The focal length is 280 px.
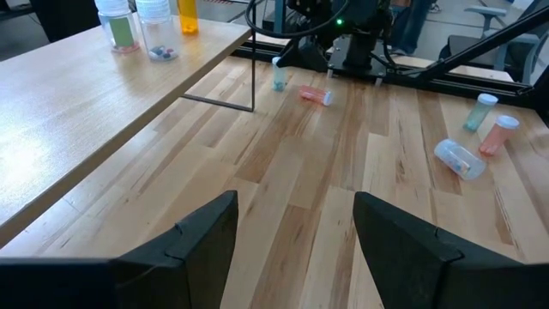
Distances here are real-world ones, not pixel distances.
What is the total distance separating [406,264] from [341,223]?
0.871ft

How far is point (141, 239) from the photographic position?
303 millimetres

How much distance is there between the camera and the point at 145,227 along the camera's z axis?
31.4cm

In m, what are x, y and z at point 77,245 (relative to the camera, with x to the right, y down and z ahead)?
(-0.212, 0.094, 0.293)

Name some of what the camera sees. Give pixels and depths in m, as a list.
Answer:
- pink bottle (316,94): 0.534 m
- small upright green bottle (279,77): 0.548 m

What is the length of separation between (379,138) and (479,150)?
15.9cm

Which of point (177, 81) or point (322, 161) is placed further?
point (322, 161)

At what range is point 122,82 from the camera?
0.265 metres

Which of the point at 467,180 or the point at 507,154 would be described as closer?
the point at 467,180

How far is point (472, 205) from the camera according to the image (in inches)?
14.05

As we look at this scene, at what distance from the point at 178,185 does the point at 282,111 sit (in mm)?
233

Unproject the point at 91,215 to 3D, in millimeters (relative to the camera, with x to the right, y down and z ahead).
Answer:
(-216, 69, 321)

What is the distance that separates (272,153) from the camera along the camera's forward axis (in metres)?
0.418

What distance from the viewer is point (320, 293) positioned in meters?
0.267

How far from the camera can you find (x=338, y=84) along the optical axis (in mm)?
592

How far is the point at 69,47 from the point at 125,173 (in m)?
0.163

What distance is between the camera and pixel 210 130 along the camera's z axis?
1.488 ft

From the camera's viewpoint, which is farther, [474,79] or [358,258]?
[474,79]
